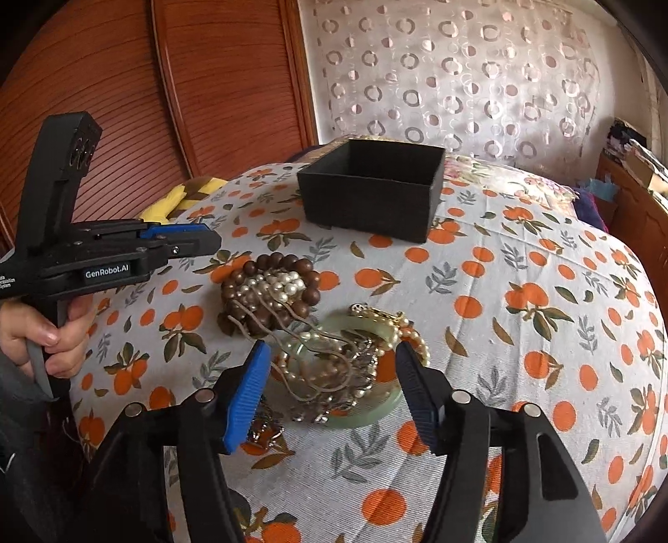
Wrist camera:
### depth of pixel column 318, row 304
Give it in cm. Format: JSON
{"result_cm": 18.7}

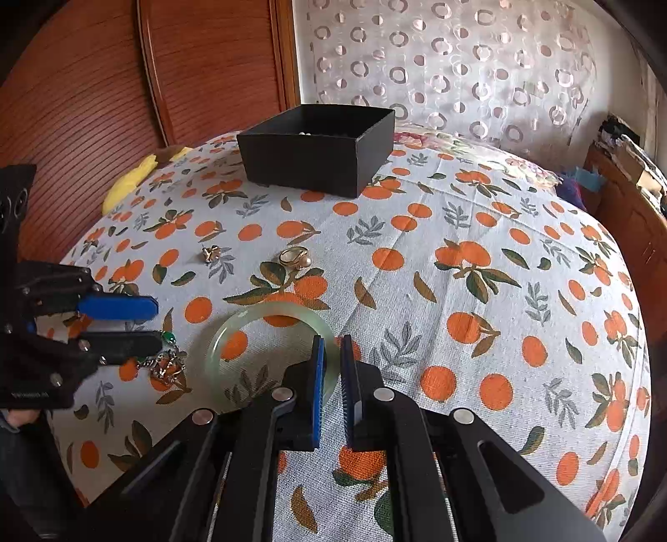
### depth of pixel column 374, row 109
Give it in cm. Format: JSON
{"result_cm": 24.7}

